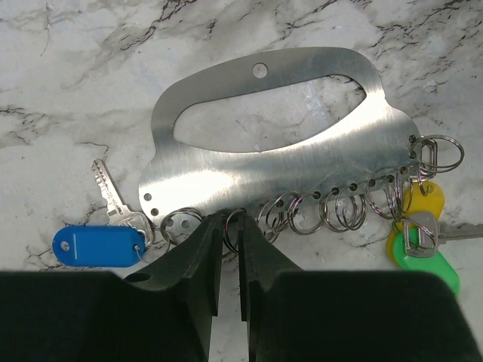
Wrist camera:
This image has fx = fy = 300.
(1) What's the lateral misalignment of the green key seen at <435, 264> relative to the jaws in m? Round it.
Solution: right: 0.11 metres
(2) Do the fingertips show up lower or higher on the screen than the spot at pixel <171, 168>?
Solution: lower
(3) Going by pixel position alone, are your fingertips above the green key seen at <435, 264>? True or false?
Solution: true
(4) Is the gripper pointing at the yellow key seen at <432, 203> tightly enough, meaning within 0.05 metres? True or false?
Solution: false
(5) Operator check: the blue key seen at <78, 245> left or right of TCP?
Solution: left
